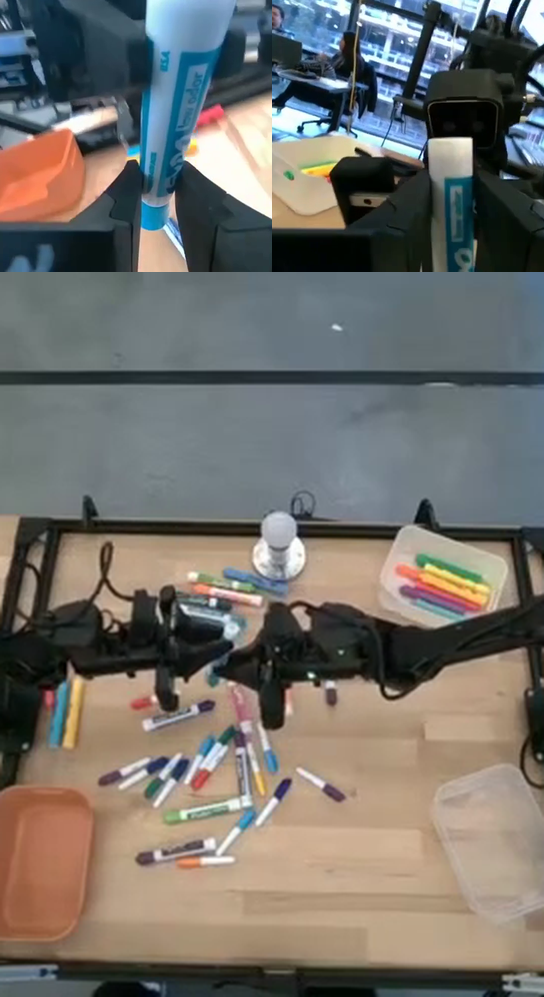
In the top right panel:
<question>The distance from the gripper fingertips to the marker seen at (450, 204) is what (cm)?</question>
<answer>Approximately 1.4 cm.</answer>
